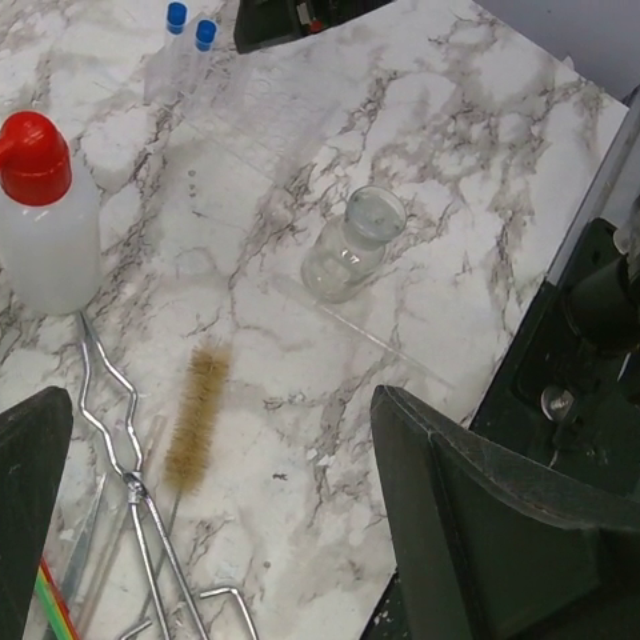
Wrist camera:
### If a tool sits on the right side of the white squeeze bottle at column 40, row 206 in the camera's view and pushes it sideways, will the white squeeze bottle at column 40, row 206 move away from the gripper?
yes

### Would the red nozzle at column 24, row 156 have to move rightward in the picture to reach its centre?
yes

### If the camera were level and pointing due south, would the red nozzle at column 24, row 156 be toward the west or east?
east

